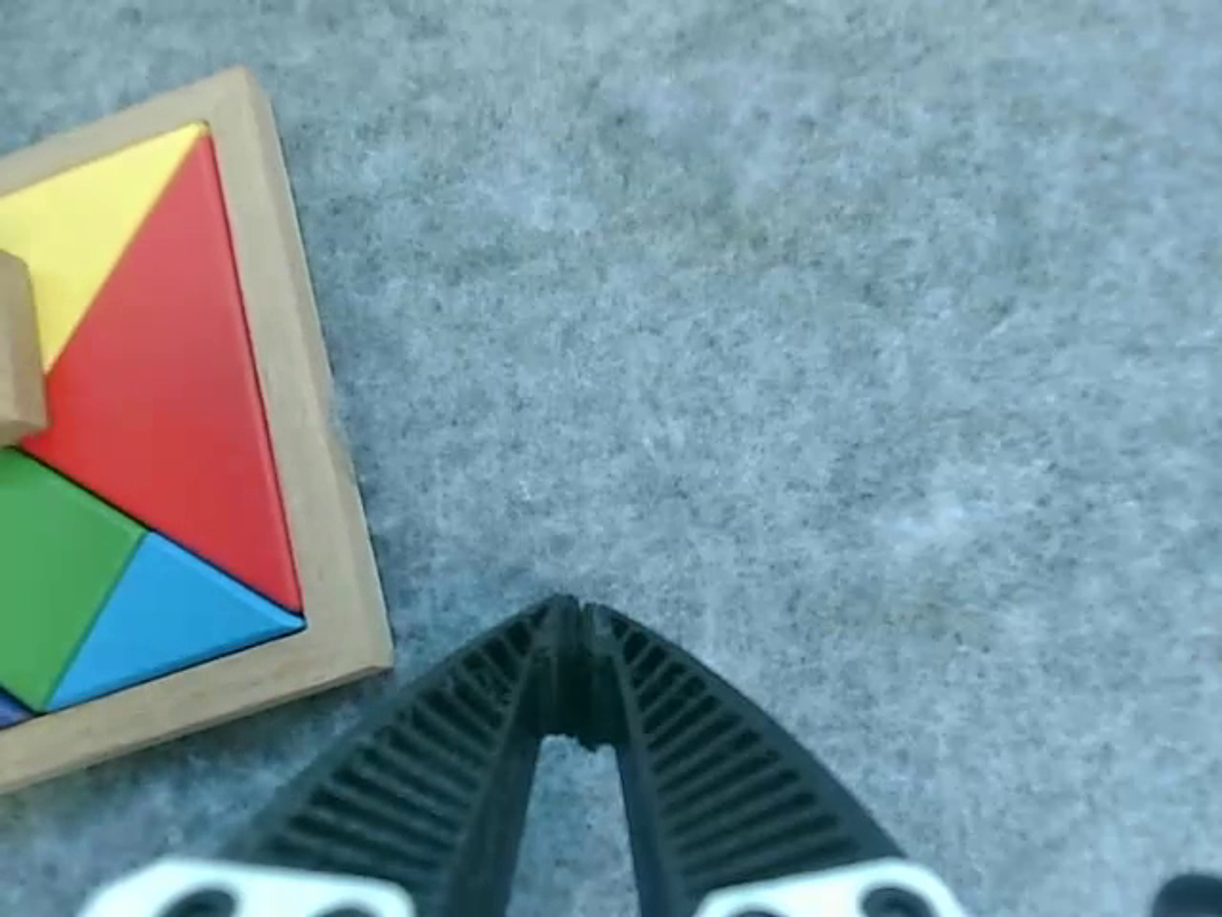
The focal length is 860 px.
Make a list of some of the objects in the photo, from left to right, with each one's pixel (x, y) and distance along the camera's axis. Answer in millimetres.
- wooden block: [12, 711], 147 mm
- wooden block: [21, 379], 155 mm
- wooden block: [62, 551], 151 mm
- wooden block: [69, 228], 168 mm
- wooden block: [155, 402], 155 mm
- wooden block: [168, 612], 146 mm
- wooden tangram puzzle: [186, 545], 148 mm
- wooden block: [346, 635], 142 mm
- black object: [428, 795], 89 mm

